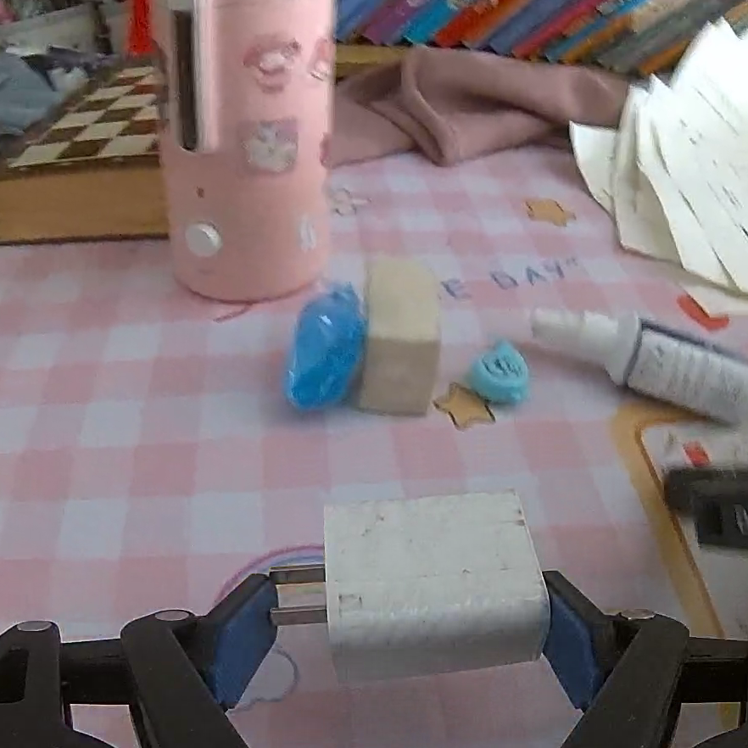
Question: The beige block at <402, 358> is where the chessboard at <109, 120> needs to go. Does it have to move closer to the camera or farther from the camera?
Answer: closer

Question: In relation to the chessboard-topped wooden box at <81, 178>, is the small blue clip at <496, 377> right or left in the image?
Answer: right

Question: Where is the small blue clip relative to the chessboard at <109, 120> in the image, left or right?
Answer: right

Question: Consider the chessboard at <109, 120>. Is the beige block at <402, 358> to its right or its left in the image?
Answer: right

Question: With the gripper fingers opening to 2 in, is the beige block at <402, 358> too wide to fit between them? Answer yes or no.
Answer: no

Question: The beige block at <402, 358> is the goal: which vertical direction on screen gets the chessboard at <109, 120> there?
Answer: down

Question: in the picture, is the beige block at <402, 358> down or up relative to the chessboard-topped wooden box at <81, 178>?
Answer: down

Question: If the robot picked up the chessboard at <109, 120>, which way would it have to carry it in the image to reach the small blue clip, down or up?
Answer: down

